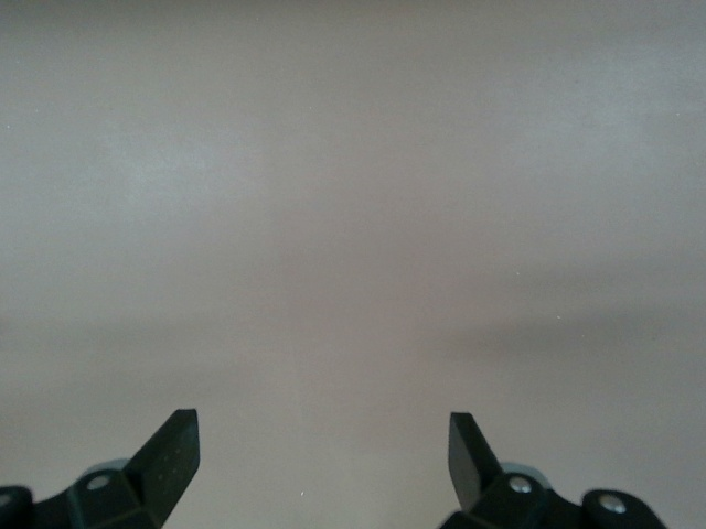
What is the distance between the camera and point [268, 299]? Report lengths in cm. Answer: 56.2 cm
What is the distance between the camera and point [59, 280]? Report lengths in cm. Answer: 56.9 cm
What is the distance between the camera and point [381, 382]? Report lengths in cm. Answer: 57.2 cm
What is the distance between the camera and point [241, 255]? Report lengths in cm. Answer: 55.5 cm
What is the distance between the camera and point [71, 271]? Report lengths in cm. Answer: 56.7 cm
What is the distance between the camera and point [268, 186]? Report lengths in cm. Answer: 54.1 cm
